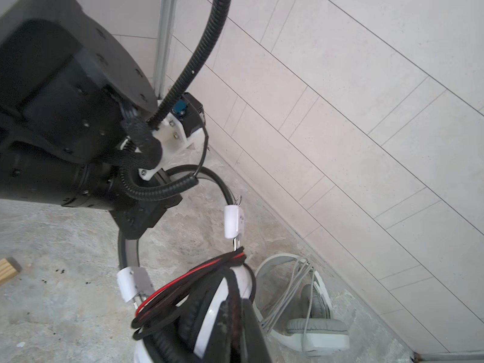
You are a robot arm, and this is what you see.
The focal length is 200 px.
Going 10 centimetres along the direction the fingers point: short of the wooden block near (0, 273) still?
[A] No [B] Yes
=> B
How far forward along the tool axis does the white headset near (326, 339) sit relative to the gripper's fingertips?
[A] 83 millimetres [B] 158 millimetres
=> B
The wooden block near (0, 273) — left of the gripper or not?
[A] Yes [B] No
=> A
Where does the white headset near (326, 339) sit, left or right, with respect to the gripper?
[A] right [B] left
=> A
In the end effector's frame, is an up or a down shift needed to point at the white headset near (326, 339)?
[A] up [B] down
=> B
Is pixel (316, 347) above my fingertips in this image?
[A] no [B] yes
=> A
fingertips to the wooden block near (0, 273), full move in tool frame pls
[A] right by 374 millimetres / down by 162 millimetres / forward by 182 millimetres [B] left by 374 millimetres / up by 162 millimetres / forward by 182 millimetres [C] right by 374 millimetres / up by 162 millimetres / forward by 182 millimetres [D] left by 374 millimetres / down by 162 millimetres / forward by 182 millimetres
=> D
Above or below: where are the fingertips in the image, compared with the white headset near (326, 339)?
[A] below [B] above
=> B
